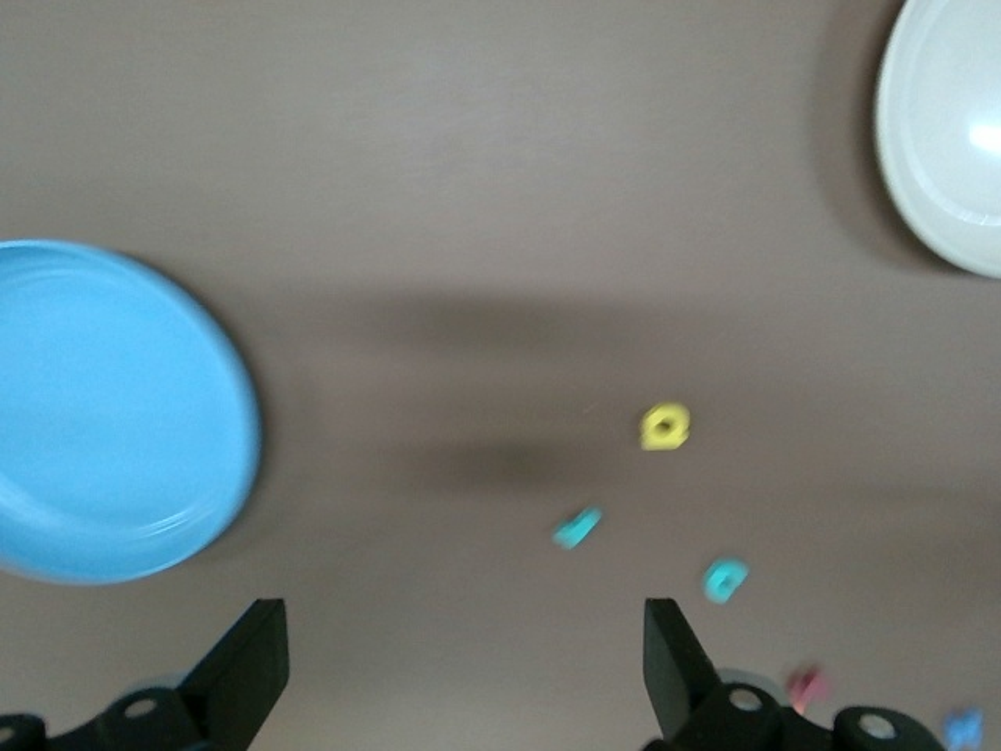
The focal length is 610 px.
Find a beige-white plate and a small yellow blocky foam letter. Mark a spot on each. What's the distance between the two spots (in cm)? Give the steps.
Beige-white plate: pixel (947, 132), depth ≈ 32.6 cm
Small yellow blocky foam letter: pixel (665, 427), depth ≈ 37.8 cm
Gap in the image plane ≈ 21.5 cm
Depth gap = 37.8 - 32.6 = 5.2 cm
Straight-line distance = √(gap in the image plane² + depth gap²) = √(21.5² + 5.2²) = 22.1 cm
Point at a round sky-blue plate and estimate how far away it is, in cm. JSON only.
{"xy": [110, 410], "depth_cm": 35.2}
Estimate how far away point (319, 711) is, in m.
0.428
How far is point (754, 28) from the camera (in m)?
0.316
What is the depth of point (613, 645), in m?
0.424
